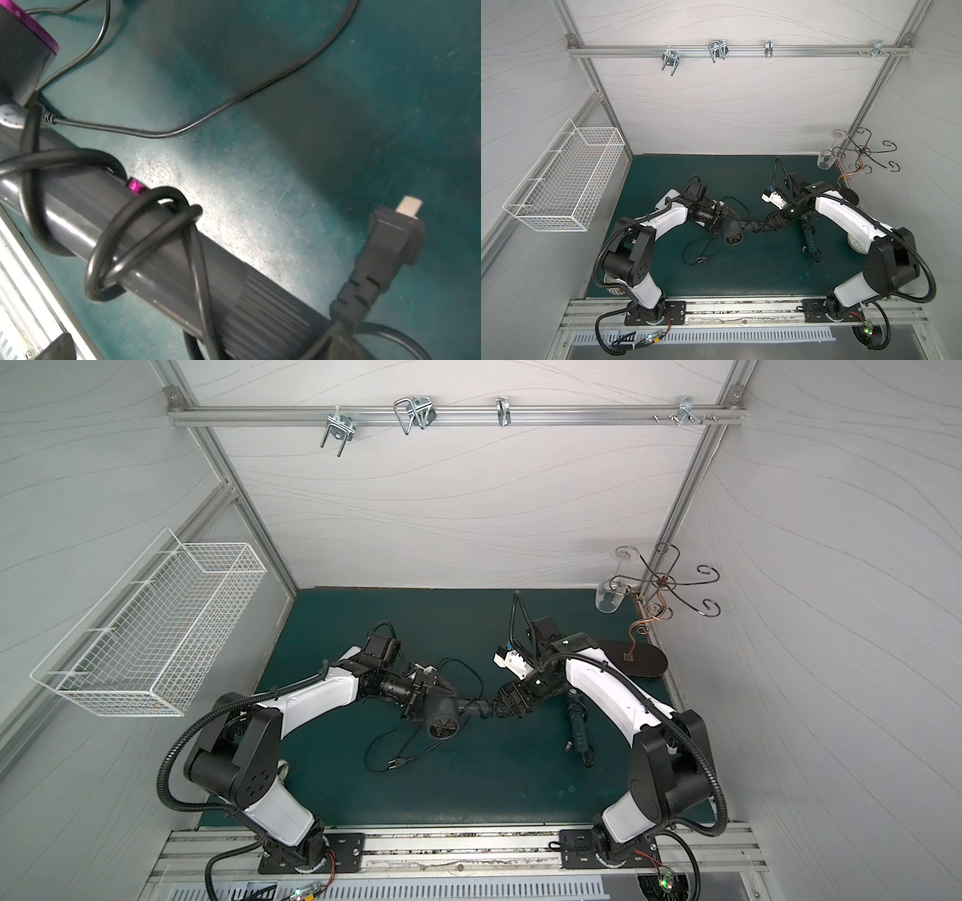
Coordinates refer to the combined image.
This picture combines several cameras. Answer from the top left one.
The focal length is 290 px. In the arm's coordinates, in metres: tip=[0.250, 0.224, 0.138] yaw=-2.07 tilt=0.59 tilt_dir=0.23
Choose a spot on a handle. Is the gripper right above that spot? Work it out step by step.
Handle: at (222, 292)
Going straight down, the gripper lands at: (207, 340)
Offset right in the picture ~ 0.004 m
Offset up in the picture ~ 0.015 m
Picture right, in the arm's axes = (cos(yaw), sin(yaw)) = (cos(-2.07), sin(-2.07)) = (-0.479, -0.878)
Picture up, in the arm's axes = (-sin(yaw), cos(yaw)) = (0.878, -0.479)
Move = offset right * picture right + offset up * picture up = 0.004 * (-0.479, -0.878) + 0.015 * (0.878, -0.479) = (0.011, -0.011) m
Goal = tip + move = (0.250, 0.224) + (0.011, -0.011) = (0.261, 0.213) m
Distance to move = sqrt(0.011**2 + (-0.011)**2) = 0.016 m
Lined up (within 0.02 m)? 0.016 < 0.02, so yes
